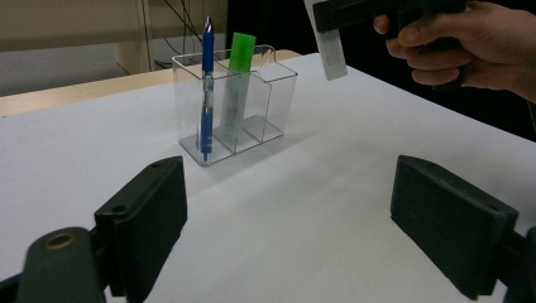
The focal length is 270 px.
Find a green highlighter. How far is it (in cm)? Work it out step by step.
Pixel: (235, 97)
Edges: (227, 145), (245, 34)
Size in the image = sqrt((245 - 227)**2 + (145 - 34)**2) = 112 px
Actual size ~ 12.0 cm
Distance = focal length * actual size / size in the image = 270 * 12.0 / 112 = 28.9 cm
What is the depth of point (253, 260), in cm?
21.6
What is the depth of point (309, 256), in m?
0.225
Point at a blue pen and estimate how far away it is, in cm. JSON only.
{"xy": [205, 144], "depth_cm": 27.9}
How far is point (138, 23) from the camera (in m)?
1.538
